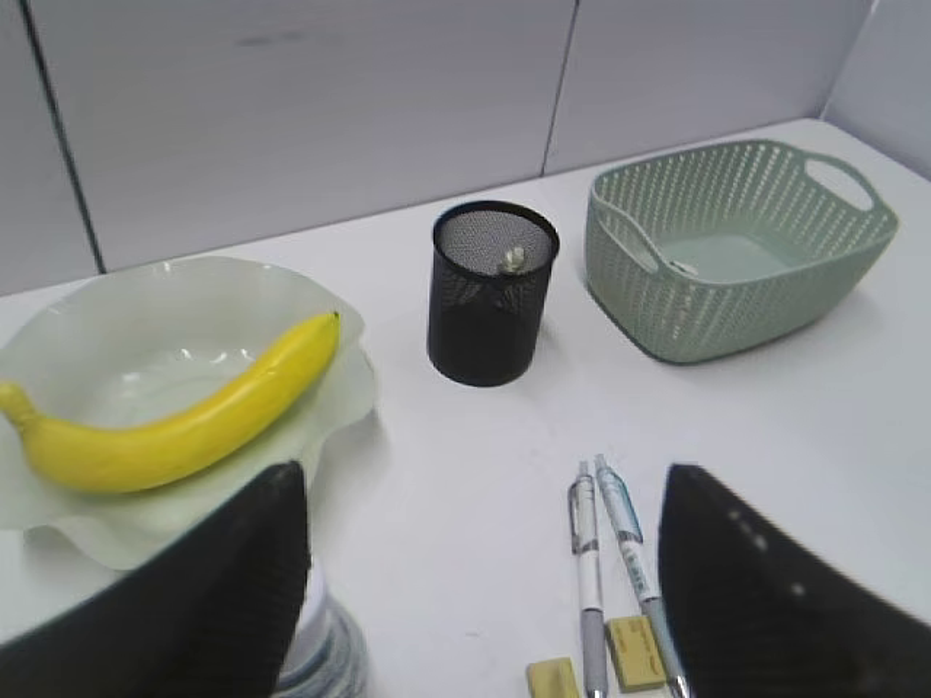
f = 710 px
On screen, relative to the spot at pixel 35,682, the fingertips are higher.
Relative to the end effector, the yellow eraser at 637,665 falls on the right.
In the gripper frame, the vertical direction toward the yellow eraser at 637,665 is down.
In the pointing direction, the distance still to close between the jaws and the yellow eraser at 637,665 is 16.5 cm.
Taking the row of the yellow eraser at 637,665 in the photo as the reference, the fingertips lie above it.
